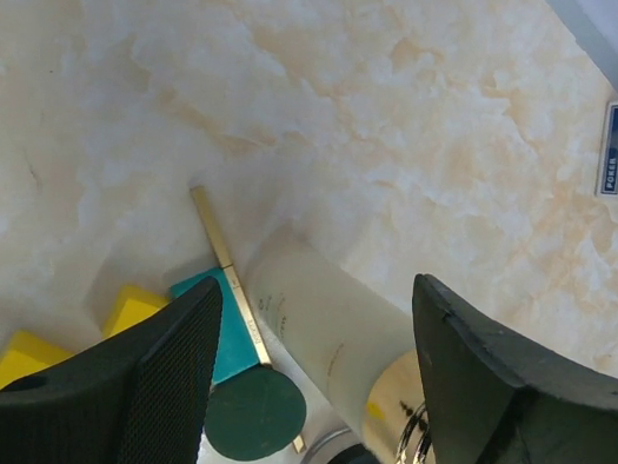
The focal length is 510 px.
Question: How far is the spot at pixel column 586, row 167 from where the picture was taken? No need to be exact.
Answer: 34 cm

Question: How far is the spot at pixel column 527, row 46 from where the picture was taken? No need to be exact.
Answer: 30 cm

Question: How far is the spot at pixel column 165, row 348 from where the picture was taken? No need to be exact.
Answer: 10 cm

Question: How far is the spot at pixel column 617, row 318 from where the picture was taken? No need to be exact.
Answer: 37 cm

Question: How far is the spot at pixel column 569, row 450 from where the picture was taken? No need to be exact.
Answer: 6 cm

